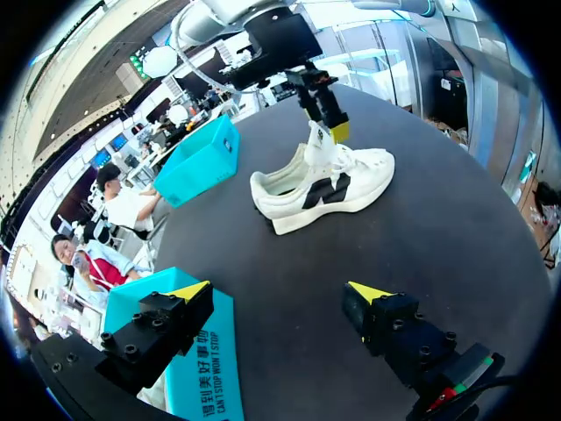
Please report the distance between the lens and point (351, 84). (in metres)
1.401

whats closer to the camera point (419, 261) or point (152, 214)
point (419, 261)

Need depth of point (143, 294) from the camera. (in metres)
0.273

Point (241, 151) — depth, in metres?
0.710

